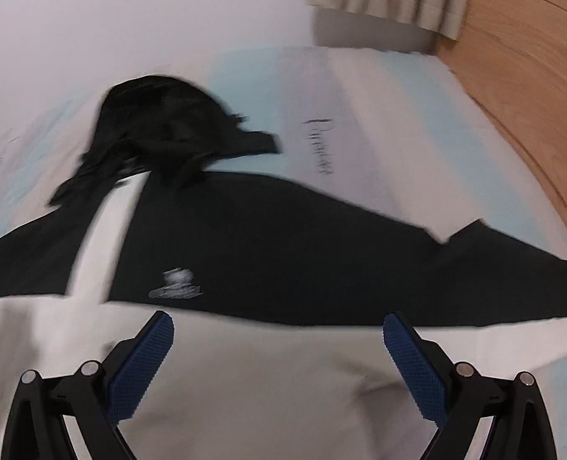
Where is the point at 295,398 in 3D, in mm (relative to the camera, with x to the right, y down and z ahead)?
(9, 123, 160)

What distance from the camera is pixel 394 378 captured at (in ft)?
0.562

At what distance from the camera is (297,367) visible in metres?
0.174

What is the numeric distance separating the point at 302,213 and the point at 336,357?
0.151 m

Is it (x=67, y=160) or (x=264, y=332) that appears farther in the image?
(x=67, y=160)

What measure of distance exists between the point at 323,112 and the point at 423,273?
0.332 metres

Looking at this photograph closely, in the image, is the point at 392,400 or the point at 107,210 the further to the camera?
the point at 107,210

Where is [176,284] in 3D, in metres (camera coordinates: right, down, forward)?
(-0.102, 0.051, 0.226)

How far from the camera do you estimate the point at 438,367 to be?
0.213ft

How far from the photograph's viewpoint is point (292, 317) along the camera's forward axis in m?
0.206

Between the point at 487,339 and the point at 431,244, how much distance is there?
0.121 m

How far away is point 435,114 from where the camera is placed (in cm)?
43.5

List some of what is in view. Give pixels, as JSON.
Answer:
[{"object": "wooden headboard", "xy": [548, 95]}]

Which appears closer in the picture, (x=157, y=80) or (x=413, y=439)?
(x=413, y=439)

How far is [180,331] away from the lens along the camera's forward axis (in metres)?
0.193

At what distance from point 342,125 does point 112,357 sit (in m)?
0.438

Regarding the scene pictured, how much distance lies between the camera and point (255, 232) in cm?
26.0

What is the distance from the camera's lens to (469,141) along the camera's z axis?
15.45 inches
